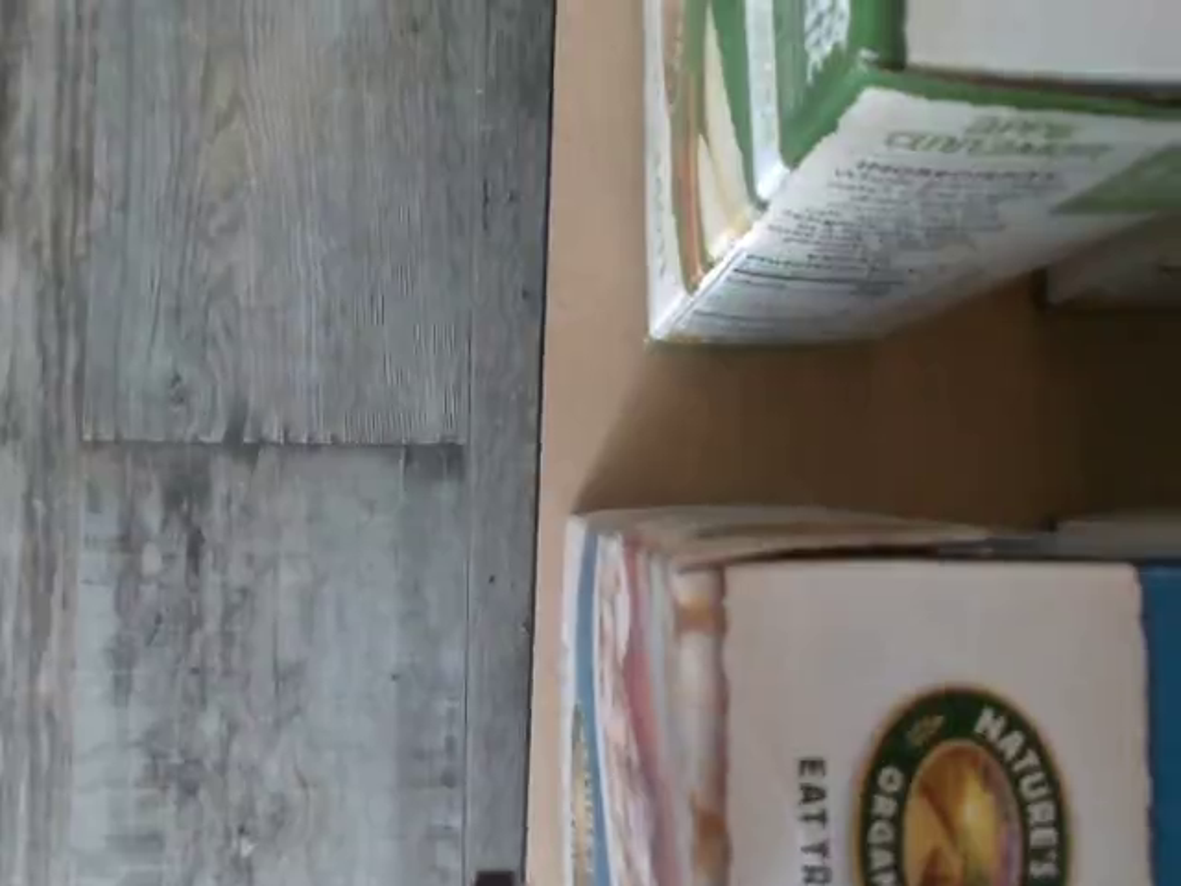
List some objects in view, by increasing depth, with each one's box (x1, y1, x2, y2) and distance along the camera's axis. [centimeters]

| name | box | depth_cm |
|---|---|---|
| white Nature's Path box | [565, 509, 1181, 886] | 10.8 |
| green and white box | [646, 0, 1181, 343] | 14.1 |

